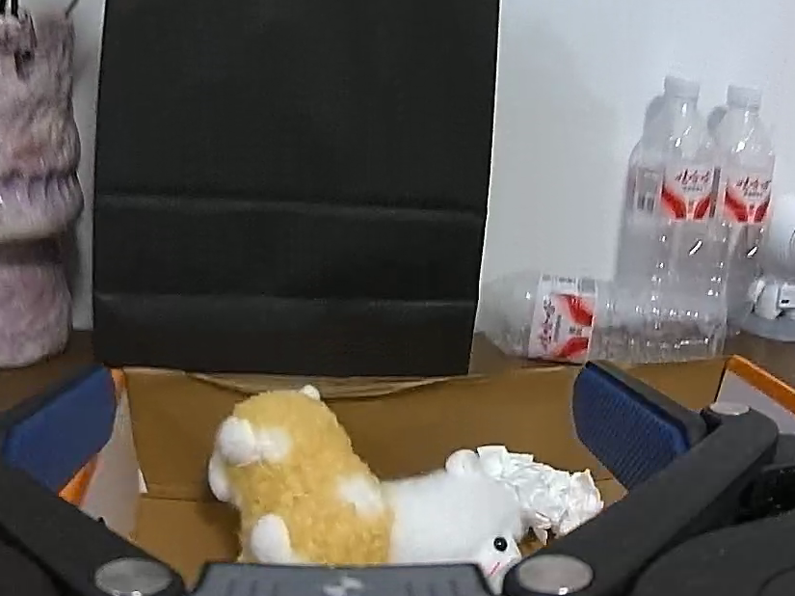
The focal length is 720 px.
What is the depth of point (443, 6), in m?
0.444
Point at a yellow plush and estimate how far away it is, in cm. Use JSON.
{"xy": [294, 477], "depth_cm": 25.5}
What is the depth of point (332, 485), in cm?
25.4
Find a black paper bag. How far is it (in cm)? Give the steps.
Position in the image: (300, 76)
Edge pixels: (96, 123), (490, 147)
Apparent span = sqrt((490 - 96)^2 + (147 - 123)^2) = 395 px
Real span: about 24.9 cm
Distance = focal length * real span / apparent span = 720 * 24.9 / 395 = 45.4 cm
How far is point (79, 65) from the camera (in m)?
0.511
